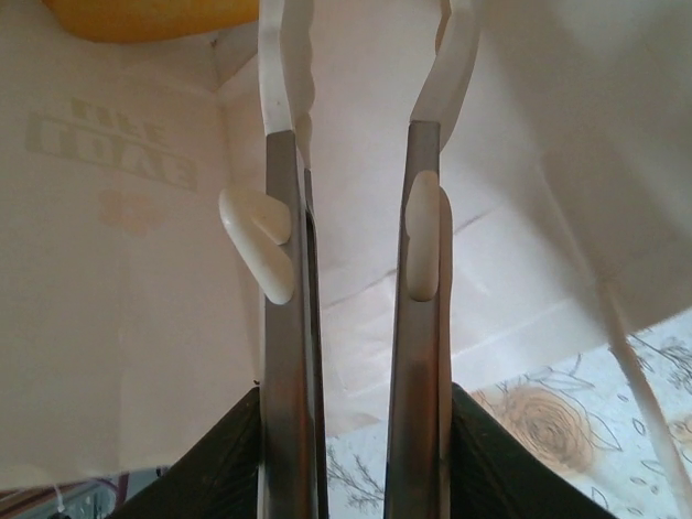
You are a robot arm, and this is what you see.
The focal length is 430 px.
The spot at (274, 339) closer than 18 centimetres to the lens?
Yes

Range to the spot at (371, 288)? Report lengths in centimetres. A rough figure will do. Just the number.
23

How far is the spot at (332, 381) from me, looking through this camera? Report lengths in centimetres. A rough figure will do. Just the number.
26

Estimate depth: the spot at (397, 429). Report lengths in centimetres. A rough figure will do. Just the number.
8

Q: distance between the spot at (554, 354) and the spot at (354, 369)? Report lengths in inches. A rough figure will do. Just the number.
4

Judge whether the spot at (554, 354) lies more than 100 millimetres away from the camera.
Yes

